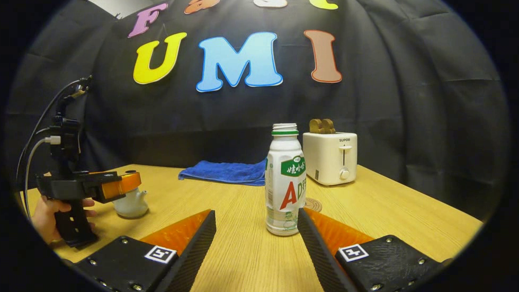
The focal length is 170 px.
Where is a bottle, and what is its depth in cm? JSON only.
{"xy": [286, 165], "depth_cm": 22.7}
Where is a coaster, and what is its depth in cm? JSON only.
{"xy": [312, 204], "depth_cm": 33.3}
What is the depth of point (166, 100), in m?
0.636
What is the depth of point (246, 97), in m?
0.617
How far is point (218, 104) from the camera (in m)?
0.625
